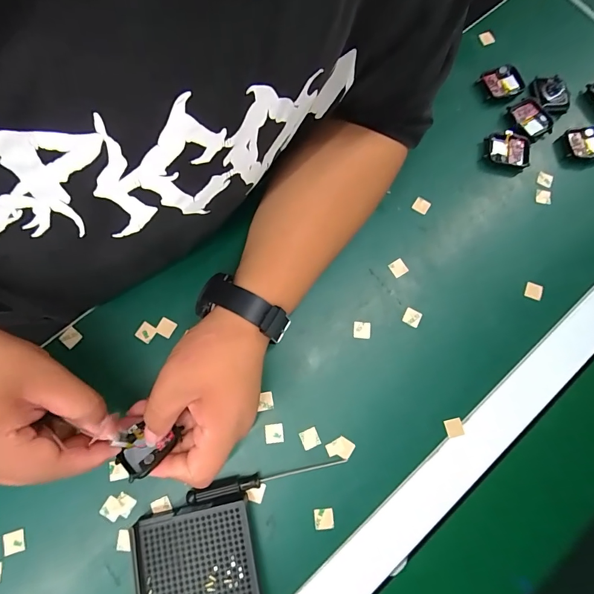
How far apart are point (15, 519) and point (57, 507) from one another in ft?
0.107

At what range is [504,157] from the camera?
0.393m

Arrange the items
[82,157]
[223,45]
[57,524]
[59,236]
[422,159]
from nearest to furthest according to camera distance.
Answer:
[223,45] → [82,157] → [59,236] → [57,524] → [422,159]

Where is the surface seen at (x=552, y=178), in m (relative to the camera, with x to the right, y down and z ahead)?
(0.269, -0.124, 0.395)

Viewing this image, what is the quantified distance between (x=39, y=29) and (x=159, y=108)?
5.2cm

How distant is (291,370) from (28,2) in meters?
0.288

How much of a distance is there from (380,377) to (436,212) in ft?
0.588

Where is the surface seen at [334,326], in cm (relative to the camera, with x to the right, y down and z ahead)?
(3.5, 2.8, 35.5)

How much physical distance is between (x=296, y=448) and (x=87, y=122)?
0.918ft

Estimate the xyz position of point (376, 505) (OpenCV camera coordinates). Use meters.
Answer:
(0.068, 0.178, 0.321)

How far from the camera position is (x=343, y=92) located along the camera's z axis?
247mm

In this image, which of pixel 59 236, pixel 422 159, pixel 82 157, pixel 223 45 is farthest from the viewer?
pixel 422 159

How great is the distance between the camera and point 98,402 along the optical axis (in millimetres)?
260

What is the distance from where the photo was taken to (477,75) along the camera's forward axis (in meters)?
0.424

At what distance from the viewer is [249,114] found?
20.3cm

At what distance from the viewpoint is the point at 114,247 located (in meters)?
0.271

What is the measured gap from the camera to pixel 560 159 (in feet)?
1.316

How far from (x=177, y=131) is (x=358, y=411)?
267 mm

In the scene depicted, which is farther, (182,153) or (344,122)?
(344,122)

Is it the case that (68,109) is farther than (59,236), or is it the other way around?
(59,236)

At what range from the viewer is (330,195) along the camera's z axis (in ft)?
1.008

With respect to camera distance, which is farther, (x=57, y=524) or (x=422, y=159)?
(x=422, y=159)

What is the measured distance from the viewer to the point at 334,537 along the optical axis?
1.025 feet
